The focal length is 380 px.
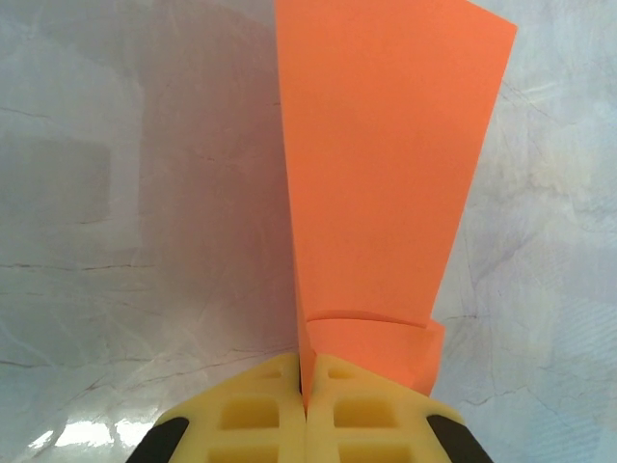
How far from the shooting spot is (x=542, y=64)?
0.666ft

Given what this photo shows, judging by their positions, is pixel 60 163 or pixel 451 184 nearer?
pixel 60 163

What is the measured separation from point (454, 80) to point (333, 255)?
0.069 meters

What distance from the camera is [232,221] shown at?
0.375ft

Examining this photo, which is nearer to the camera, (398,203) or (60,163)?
(60,163)

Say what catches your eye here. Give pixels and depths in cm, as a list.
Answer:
- folded paper [386,164]: 11.4 cm

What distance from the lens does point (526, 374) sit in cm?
23.4

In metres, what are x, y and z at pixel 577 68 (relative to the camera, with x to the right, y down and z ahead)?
(0.166, -0.100, 0.226)

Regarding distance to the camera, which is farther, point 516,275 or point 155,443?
point 516,275

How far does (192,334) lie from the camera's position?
0.364 feet

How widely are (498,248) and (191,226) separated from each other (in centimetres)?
16.4

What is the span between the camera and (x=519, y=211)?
0.207m

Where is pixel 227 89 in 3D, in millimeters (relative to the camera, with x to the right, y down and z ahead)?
(-22, -41, 109)

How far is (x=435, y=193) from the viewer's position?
0.126 metres

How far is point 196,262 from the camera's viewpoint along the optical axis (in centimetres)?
10.9

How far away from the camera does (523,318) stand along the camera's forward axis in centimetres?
22.3

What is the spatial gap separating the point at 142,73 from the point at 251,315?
0.249 feet

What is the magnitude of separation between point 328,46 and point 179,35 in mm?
40
